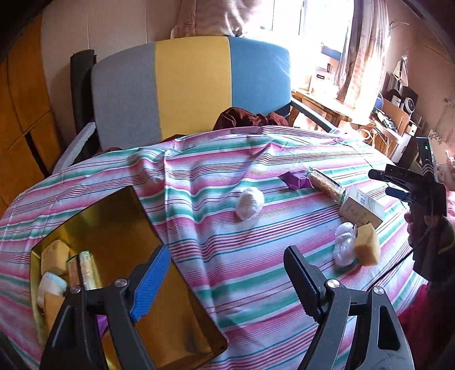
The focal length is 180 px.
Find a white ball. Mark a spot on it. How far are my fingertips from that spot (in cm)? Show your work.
Where the fingertips would meet: pixel (226, 244), depth ~ 13.1 cm
White ball: pixel (250, 203), depth ~ 28.1 cm
Ahead = object depth - fingertip depth = 28.1 - 13.1 = 15.0 cm
Right of the fingertips ~ 3.9 cm
Down from the fingertips ~ -2.7 cm
Total distance = sqrt(ahead**2 + right**2 + down**2) = sqrt(15.0**2 + 3.9**2 + (-2.7)**2) = 15.7 cm
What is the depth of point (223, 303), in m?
0.199
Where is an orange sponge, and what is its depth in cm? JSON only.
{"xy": [368, 248], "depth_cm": 20.4}
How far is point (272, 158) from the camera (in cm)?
41.9
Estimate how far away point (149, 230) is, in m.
0.269
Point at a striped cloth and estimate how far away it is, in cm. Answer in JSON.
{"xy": [256, 148], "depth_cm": 41.3}
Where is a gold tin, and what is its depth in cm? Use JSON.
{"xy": [119, 216], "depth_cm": 28.2}
